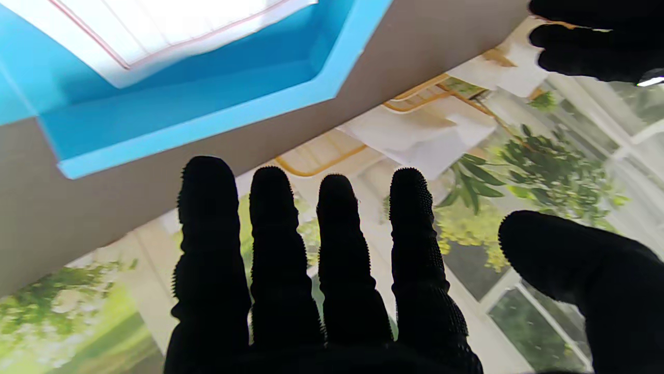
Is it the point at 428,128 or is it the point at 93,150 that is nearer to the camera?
the point at 93,150

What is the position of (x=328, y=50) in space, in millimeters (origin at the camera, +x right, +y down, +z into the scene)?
(-9, -123, 260)

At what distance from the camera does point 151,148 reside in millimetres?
204

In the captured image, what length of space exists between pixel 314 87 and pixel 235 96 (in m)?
0.079

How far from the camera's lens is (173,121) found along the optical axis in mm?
207

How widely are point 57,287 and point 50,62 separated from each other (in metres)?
0.406

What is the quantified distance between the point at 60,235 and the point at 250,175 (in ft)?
0.862

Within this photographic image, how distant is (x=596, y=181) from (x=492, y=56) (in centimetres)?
41.0

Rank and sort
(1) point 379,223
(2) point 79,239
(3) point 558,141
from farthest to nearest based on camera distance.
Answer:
(3) point 558,141 → (1) point 379,223 → (2) point 79,239

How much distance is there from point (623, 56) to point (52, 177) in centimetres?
49.6

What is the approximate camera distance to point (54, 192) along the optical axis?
0.271 m

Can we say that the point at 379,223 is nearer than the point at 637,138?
Yes

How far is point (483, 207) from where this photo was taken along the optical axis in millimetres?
556

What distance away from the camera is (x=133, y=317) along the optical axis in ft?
1.346

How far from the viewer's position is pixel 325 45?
267 mm

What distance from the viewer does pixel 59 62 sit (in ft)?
0.550

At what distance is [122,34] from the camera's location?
0.571ft

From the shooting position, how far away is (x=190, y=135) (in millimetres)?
220

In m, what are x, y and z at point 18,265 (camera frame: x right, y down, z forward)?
(-0.392, 0.100, 0.339)

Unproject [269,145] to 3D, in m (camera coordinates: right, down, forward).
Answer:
(-0.118, -0.066, 0.484)

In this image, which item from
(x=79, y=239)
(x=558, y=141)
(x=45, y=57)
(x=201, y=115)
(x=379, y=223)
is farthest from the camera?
(x=558, y=141)

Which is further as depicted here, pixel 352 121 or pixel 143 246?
pixel 352 121

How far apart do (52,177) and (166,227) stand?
0.740ft
